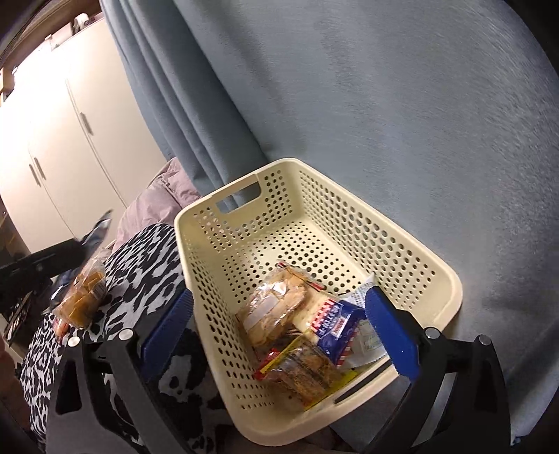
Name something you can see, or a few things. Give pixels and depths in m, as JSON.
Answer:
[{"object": "yellow-edged cracker pack", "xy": [307, 370], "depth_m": 0.145}, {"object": "basket", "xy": [349, 224], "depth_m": 0.236}]

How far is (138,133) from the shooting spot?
100.9 centimetres

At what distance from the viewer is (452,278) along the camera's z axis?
119 millimetres

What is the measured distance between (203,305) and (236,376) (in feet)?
0.235

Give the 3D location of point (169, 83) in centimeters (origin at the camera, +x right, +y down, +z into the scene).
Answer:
(-16.7, -22.4, 24.3)

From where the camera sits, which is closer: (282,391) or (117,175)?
(282,391)

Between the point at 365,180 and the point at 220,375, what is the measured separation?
205 mm

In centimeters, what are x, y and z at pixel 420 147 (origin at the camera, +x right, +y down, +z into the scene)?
(9.5, -5.4, 11.2)

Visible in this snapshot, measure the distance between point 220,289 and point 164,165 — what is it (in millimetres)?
1184

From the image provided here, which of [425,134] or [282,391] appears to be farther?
[282,391]

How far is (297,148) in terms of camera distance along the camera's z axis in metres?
0.271

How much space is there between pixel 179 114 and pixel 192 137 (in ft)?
0.153

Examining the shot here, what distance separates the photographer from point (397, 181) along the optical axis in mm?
150

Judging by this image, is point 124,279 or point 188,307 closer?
point 188,307

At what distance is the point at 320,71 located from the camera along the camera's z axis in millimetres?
146

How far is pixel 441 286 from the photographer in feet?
0.435

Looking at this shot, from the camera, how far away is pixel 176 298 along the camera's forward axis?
0.094 metres

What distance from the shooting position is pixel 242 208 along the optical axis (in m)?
0.314
